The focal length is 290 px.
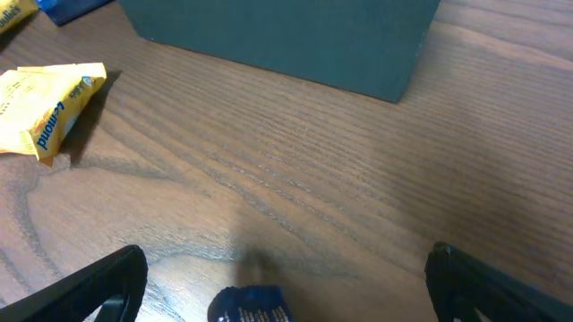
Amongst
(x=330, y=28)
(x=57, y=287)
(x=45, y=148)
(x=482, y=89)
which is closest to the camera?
(x=57, y=287)

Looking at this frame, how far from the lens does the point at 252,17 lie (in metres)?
0.158

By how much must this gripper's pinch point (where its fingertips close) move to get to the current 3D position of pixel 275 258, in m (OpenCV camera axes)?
(-0.004, 0.015, 0.051)

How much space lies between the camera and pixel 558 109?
176mm

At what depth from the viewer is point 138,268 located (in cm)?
9.1

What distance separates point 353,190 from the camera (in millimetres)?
160

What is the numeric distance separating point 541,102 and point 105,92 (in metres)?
0.289

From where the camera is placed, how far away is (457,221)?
14.9 cm

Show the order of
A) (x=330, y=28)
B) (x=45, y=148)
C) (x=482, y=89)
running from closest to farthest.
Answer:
(x=330, y=28) < (x=45, y=148) < (x=482, y=89)

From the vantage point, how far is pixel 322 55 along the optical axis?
163 millimetres

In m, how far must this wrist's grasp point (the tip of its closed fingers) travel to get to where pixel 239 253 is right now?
0.059

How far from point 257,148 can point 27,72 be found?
15.7 centimetres

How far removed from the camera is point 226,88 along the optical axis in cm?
20.0

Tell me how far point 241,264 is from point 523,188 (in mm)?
155

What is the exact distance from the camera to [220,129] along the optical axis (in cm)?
18.4

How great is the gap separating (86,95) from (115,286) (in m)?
0.162

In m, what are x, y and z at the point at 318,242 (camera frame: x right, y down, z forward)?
(0.017, 0.042, 0.148)

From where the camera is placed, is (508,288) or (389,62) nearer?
(508,288)

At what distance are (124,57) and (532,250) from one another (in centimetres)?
28.4

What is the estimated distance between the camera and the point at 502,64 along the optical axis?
196mm

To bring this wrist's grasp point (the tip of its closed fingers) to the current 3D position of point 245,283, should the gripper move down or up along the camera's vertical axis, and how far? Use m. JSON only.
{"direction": "down", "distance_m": 0.025}

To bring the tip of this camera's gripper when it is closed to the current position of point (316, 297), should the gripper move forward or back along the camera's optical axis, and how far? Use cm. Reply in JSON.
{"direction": "forward", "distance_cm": 4.1}

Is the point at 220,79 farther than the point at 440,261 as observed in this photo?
Yes

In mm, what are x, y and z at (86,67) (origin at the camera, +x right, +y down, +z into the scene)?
(-136, -64, 198)

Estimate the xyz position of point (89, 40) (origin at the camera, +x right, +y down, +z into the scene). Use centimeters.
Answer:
(-15.6, -9.6, 23.2)

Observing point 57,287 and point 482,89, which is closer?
point 57,287

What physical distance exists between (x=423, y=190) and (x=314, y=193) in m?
0.059
